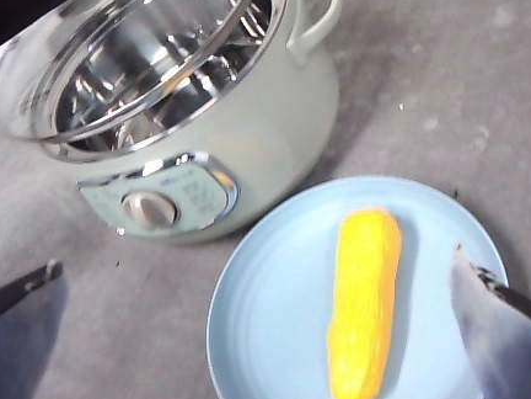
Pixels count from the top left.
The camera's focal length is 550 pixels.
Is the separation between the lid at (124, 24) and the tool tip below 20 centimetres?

no

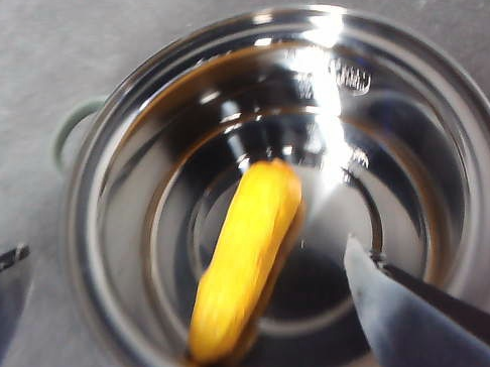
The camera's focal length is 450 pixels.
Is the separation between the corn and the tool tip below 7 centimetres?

no

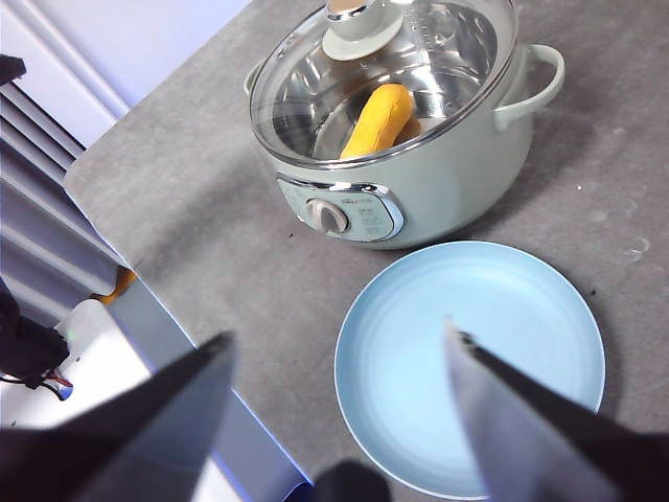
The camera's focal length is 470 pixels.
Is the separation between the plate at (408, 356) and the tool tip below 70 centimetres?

yes

